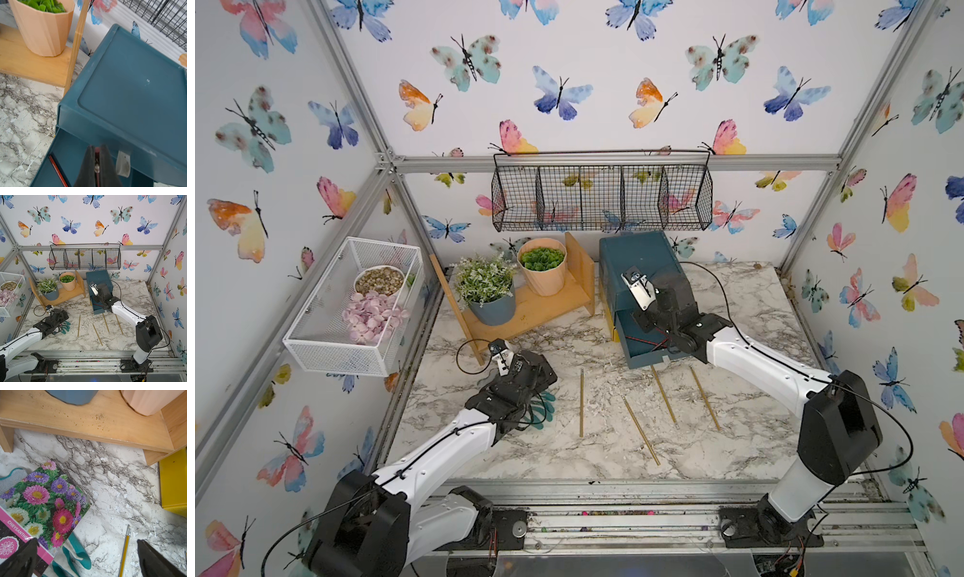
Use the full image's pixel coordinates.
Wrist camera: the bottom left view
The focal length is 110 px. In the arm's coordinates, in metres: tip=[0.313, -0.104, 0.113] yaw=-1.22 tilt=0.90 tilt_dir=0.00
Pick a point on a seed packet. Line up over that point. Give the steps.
Seed packet: pixel (32, 503)
Going straight down, the gripper lands at: (65, 537)
Offset right in the image ~ -0.055 m
Offset up in the image ~ 0.047 m
Image right, in the arm's axes = (cos(yaw), sin(yaw)) = (cos(-1.22), sin(-1.22)) = (0.344, -0.939)
Image up, in the arm's axes = (-sin(yaw), cos(yaw)) = (0.939, 0.344)
Move = offset right * image right + offset up * image up = -0.055 * (0.344, -0.939) + 0.047 * (0.939, 0.344) = (0.025, 0.068) m
New position = tip + move = (0.313, -0.104) + (0.025, 0.068) = (0.338, -0.036) m
Length of the move = sqrt(0.025**2 + 0.068**2) = 0.072 m
Lined up before moving (within 0.02 m)? 0.072 >= 0.02, so no
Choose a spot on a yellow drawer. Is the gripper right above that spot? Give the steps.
Yellow drawer: pixel (176, 485)
Going straight down, the gripper lands at: (65, 537)
Offset right in the image ~ 0.261 m
Offset up in the image ~ 0.104 m
Image right, in the arm's axes = (cos(yaw), sin(yaw)) = (cos(-1.22), sin(-1.22)) = (0.344, -0.939)
Image up, in the arm's axes = (-sin(yaw), cos(yaw)) = (0.939, 0.344)
Move = offset right * image right + offset up * image up = 0.261 * (0.344, -0.939) + 0.104 * (0.939, 0.344) = (0.187, -0.209) m
New position = tip + move = (0.313, -0.104) + (0.187, -0.209) = (0.500, -0.313) m
Length of the move = sqrt(0.187**2 + (-0.209)**2) = 0.280 m
Lined up (within 0.02 m)? 0.280 >= 0.02, so no
